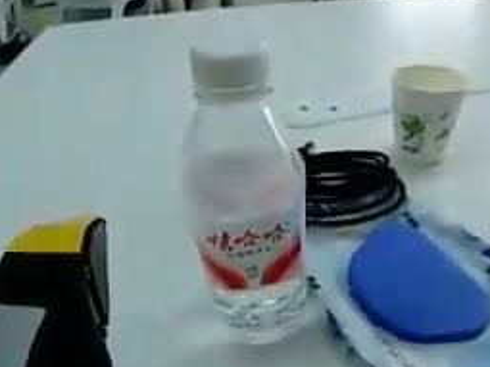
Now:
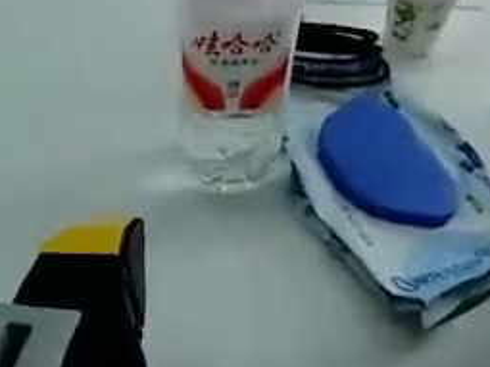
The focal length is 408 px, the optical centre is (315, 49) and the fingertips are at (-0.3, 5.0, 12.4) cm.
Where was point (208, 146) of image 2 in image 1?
[239, 305]
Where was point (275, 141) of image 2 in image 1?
[304, 288]
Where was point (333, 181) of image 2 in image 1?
[369, 317]
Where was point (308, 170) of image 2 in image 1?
[343, 312]
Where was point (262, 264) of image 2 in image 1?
out of view
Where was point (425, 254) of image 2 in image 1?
out of view
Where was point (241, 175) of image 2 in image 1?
[275, 324]
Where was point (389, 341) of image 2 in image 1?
out of view
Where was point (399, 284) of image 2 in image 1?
out of view
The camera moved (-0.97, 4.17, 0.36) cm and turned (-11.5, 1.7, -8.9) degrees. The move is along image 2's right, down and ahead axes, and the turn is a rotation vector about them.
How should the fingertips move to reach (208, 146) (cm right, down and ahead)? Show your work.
Match in image 1: (239, 305)
Lens distortion: too large to triangulate
Depth ≈ 19.2 cm
Right of the camera ≈ -5.3 cm
Down from the camera ≈ 4.8 cm
From the fingertips = (right, down, depth) - fingertips = (-5.3, 4.8, 19.2) - (-0.3, 5.0, 12.4) = (-5.0, -0.2, 6.8) cm
Would the fingertips close on that exact spot? no
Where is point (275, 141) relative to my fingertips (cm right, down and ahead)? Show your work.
Match in image 1: (304, 288)
Lens distortion: too large to triangulate
Depth ≈ 20.9 cm
Right of the camera = (x - centre x) * depth / focal length = (275 - 315) * 20.9 / 408 = -2.0 cm
Down from the camera = (y - centre y) * depth / focal length = (141 - 49) * 20.9 / 408 = 4.7 cm
From the fingertips = (right, down, depth) - fingertips = (-2.0, 4.7, 20.9) - (-0.3, 5.0, 12.4) = (-1.7, -0.3, 8.5) cm
Would the fingertips close on that exact spot? no
